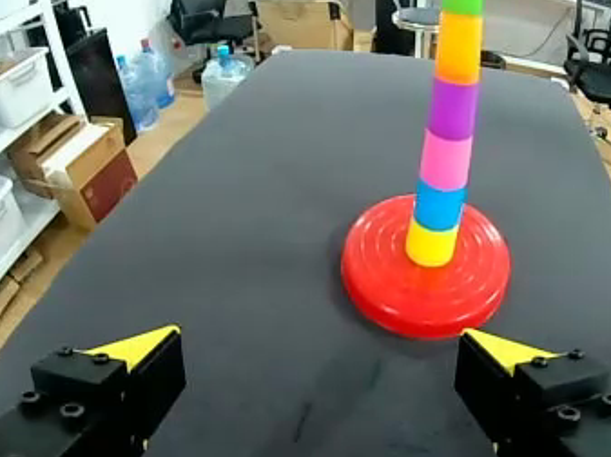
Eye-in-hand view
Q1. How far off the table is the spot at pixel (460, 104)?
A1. 7.5 in

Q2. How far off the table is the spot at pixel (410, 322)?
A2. 0.8 in

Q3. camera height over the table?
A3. 12.1 in

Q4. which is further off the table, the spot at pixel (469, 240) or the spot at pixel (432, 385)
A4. the spot at pixel (469, 240)

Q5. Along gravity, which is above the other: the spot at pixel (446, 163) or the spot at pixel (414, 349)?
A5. the spot at pixel (446, 163)

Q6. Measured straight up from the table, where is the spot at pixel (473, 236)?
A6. 1.1 in

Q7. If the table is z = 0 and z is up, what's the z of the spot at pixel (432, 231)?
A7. 2.7 in

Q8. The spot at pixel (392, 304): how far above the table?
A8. 1.0 in

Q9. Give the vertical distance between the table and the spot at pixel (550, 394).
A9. 8.9 in

